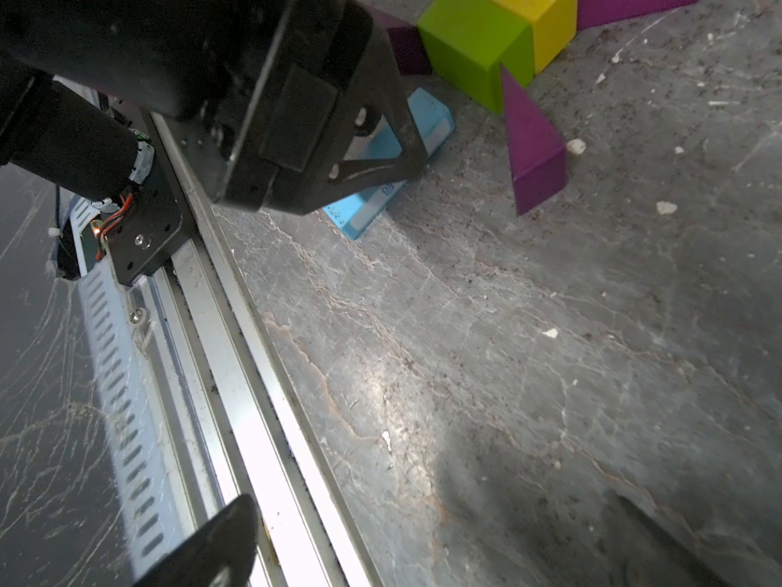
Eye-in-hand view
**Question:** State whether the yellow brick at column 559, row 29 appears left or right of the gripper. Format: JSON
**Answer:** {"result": "right"}

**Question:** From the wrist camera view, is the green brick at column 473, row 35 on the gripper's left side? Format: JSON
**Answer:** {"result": false}

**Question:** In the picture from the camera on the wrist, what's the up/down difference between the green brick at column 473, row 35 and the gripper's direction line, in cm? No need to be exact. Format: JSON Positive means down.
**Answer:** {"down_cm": -13}

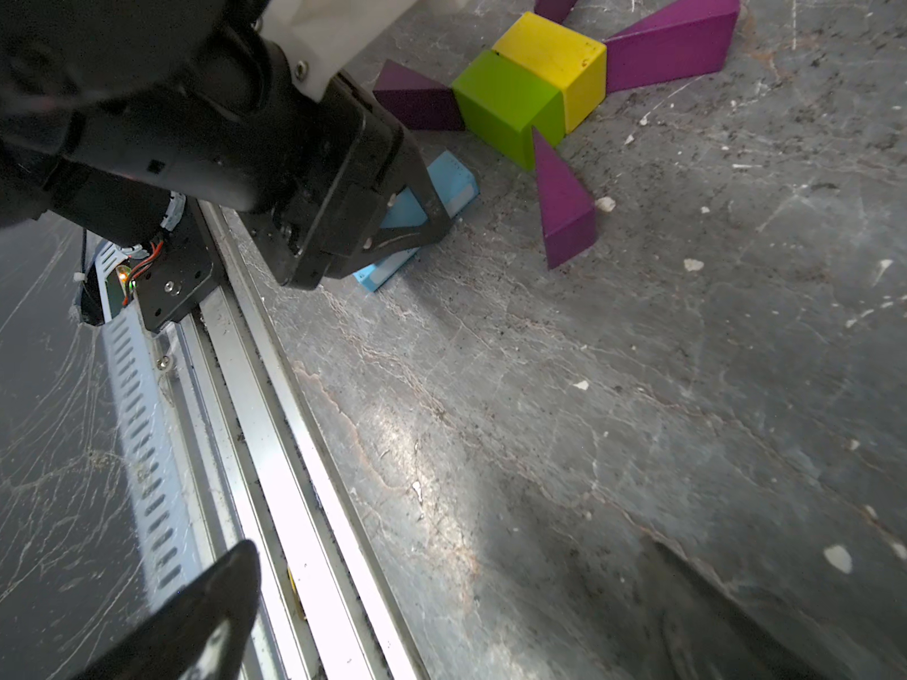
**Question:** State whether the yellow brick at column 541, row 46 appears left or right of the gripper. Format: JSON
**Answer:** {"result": "right"}

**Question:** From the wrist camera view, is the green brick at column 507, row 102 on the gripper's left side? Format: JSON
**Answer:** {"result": false}

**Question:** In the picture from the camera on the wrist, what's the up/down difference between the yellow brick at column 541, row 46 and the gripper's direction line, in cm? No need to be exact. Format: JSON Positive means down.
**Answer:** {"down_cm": -13}

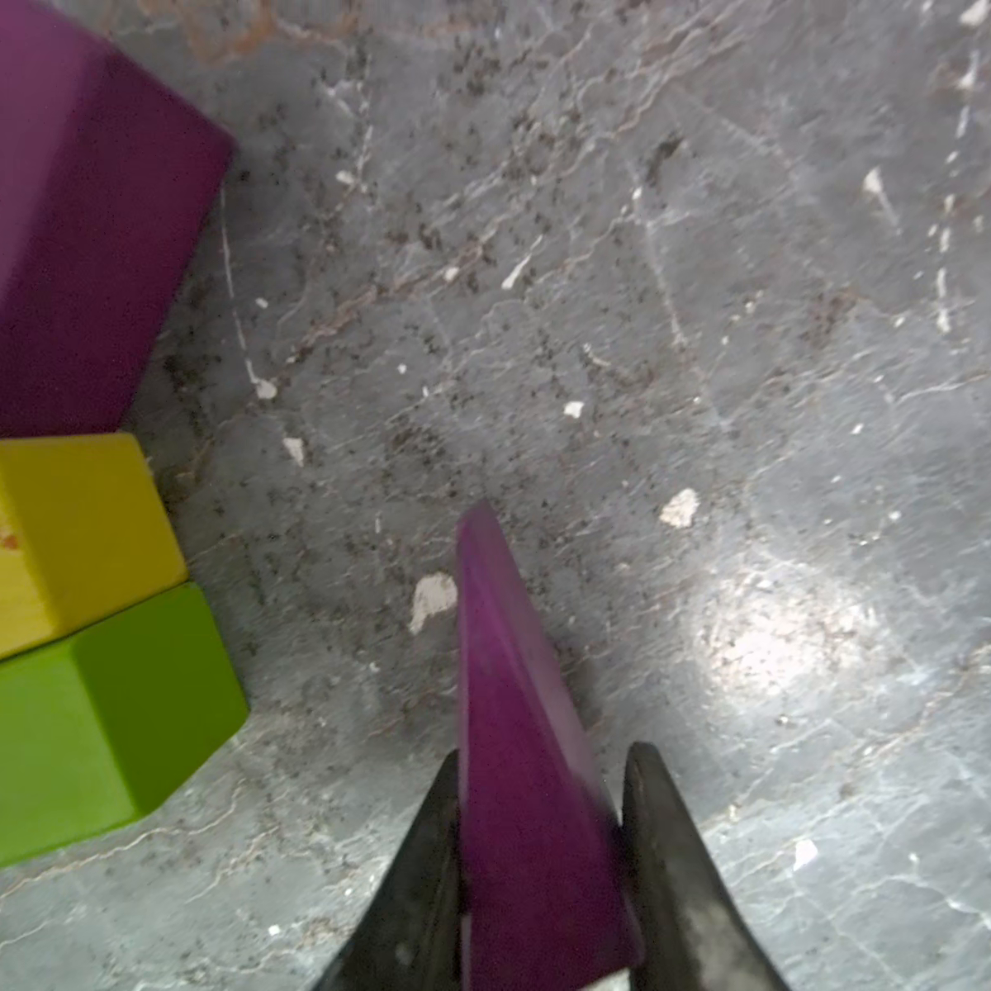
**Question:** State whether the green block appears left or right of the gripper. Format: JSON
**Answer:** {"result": "left"}

